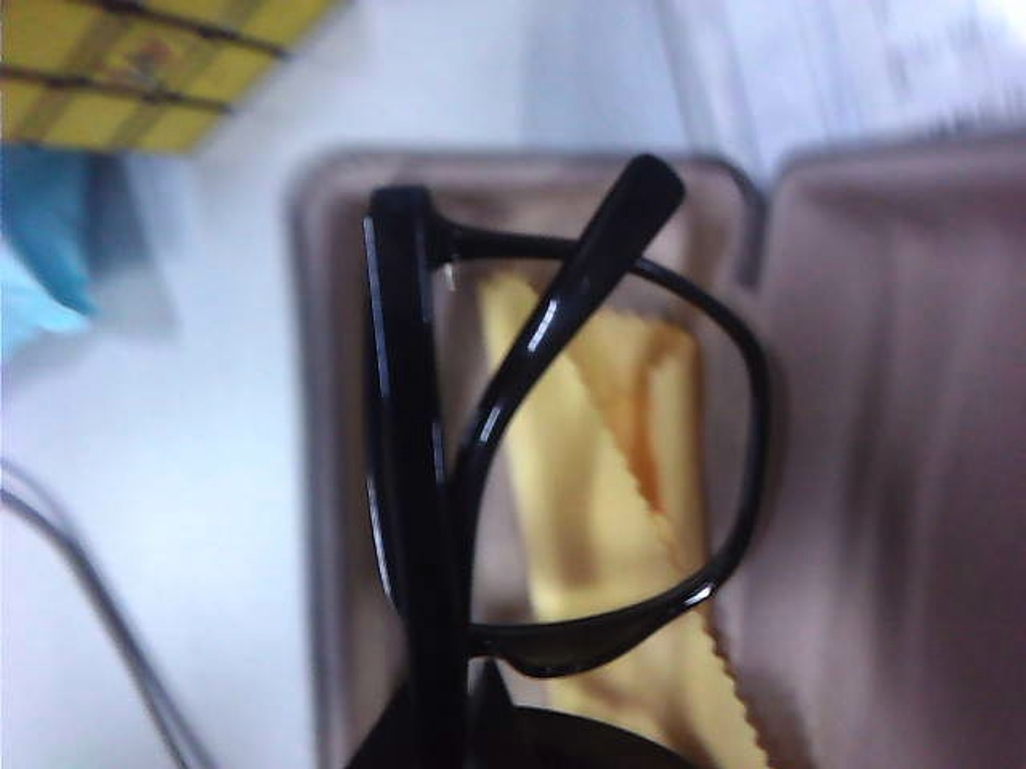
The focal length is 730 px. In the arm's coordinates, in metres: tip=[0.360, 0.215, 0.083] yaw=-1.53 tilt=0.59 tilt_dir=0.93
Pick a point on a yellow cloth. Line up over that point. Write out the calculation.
Yellow cloth: at (601, 481)
Where the gripper would land: (509, 616)
Gap right in the picture ≈ 0.011 m
Gap up in the picture ≈ 0.021 m
Picture right, in the arm's axes = (cos(yaw), sin(yaw)) = (cos(-1.53), sin(-1.53)) = (0.041, -0.999)
Picture up, in the arm's axes = (-sin(yaw), cos(yaw)) = (0.999, 0.041)
Move = gap right × picture right + gap up × picture up = 0.011 × (0.041, -0.999) + 0.021 × (0.999, 0.041) = (0.021, -0.010) m
Goal = tip + move = (0.360, 0.215) + (0.021, -0.010) = (0.381, 0.205) m
Distance to move = √(0.021² + (-0.010)²) = 0.023 m
Lined up before moving (within 0.02 m)? 0.023 ≥ 0.02, so no
